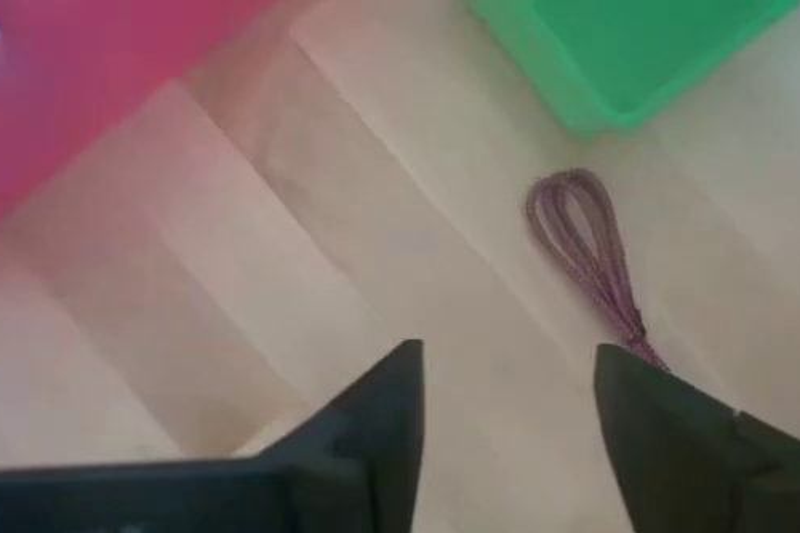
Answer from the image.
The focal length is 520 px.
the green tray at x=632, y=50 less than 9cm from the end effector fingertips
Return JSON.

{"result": false}

